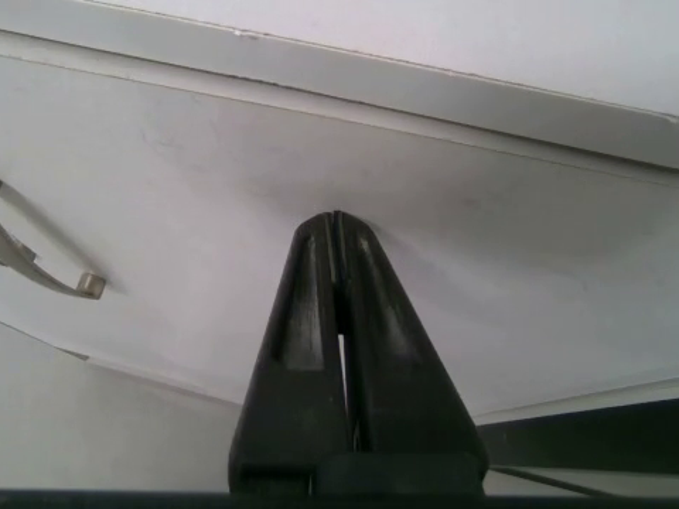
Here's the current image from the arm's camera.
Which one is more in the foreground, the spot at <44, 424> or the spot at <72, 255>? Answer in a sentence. Out of the spot at <44, 424> and the spot at <72, 255>, closest to the camera is the spot at <72, 255>.
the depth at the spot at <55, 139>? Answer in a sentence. The camera is separated from the spot at <55, 139> by 13.4 centimetres.
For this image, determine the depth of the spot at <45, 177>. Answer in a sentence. The scene depth at the spot at <45, 177> is 15.5 centimetres.
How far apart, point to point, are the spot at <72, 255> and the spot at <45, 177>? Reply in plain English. Straight-line distance, the spot at <72, 255> to the spot at <45, 177>: 7.8 centimetres.
